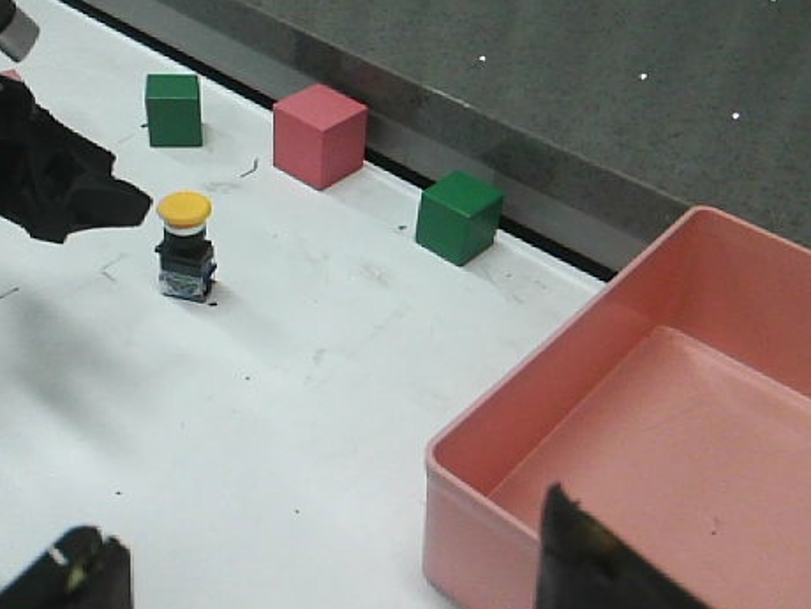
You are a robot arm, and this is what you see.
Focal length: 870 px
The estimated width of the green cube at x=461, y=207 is 6.7 centimetres.
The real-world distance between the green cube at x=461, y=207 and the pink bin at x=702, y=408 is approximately 22.6 centimetres.
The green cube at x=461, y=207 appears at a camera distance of 67.1 centimetres.
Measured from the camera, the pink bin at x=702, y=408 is 58.6 centimetres away.
